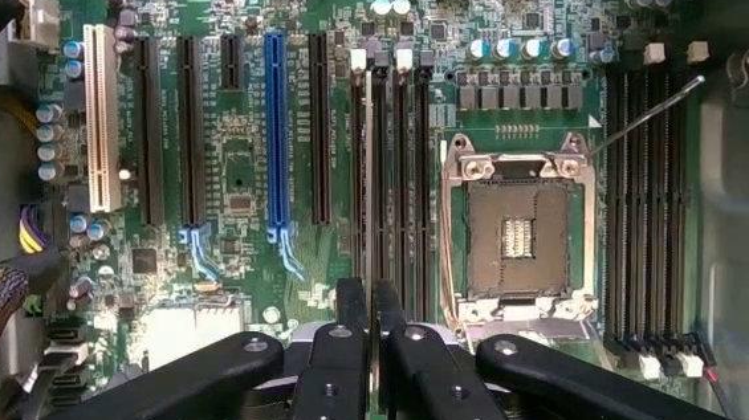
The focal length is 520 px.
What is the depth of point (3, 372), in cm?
23.8
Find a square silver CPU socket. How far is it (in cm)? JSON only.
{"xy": [518, 220], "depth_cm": 25.3}
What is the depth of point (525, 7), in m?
0.248
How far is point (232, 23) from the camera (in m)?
0.247
